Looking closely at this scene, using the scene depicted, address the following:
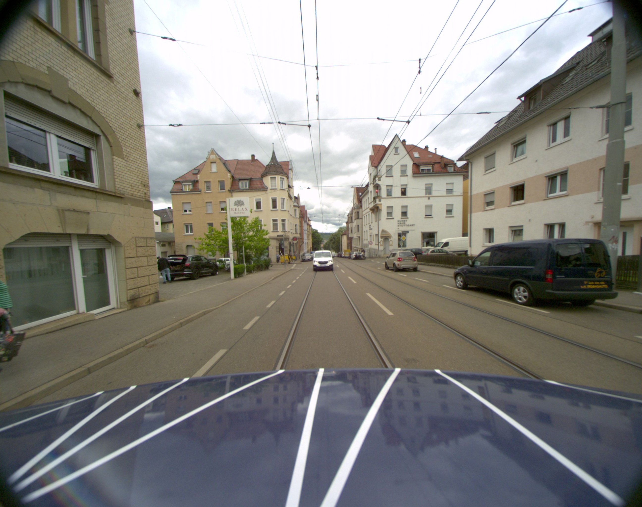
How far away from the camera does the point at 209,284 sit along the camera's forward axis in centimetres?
1341

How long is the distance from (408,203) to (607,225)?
28.5m

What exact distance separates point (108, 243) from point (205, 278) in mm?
11376

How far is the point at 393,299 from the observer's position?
26.7 feet

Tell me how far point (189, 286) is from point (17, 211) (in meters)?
9.19

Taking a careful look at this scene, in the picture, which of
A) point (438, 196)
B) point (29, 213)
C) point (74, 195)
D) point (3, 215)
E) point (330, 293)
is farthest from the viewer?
point (438, 196)

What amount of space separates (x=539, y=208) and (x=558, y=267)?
11.8 metres

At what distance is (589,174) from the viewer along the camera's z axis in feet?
36.4

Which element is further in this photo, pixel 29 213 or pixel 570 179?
pixel 570 179

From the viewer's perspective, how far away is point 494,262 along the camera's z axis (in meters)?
7.01

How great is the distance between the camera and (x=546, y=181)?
43.4 feet

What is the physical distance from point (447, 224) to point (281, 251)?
28.4 m

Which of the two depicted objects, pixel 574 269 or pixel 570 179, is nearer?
pixel 574 269

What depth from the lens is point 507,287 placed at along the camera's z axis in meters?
6.38

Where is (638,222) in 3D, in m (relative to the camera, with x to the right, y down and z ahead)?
(12.91, -1.35, 9.21)

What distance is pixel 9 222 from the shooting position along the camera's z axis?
4.08 m

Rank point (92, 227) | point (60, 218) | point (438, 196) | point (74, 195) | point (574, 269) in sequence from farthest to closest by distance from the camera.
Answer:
point (438, 196), point (574, 269), point (92, 227), point (74, 195), point (60, 218)

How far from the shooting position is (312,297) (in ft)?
28.6

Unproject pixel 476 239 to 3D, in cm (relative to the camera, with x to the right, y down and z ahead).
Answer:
(1334, -143, 1952)

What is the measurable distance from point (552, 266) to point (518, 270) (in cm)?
83

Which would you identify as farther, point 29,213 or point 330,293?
point 330,293

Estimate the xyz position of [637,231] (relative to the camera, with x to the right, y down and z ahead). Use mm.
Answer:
(13135, -1039, 9381)

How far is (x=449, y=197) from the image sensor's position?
111 ft
